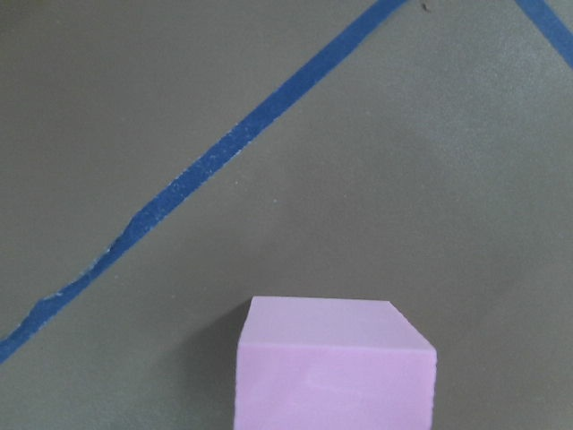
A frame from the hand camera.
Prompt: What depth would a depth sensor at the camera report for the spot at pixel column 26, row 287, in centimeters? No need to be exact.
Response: The camera is 19 cm from the spot at pixel column 26, row 287.

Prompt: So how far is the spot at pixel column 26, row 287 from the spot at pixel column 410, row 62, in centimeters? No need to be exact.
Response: They're about 20 cm apart.

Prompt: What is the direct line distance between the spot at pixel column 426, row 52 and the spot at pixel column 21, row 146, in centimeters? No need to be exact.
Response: roughly 19 cm

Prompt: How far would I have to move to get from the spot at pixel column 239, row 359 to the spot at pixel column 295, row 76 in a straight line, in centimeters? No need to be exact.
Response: That's roughly 12 cm.

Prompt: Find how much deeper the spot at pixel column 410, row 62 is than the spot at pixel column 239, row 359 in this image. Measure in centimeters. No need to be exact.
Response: By about 6 cm.

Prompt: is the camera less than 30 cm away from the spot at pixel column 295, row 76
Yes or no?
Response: yes

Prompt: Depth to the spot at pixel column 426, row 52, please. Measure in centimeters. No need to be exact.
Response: The spot at pixel column 426, row 52 sits about 19 cm away.

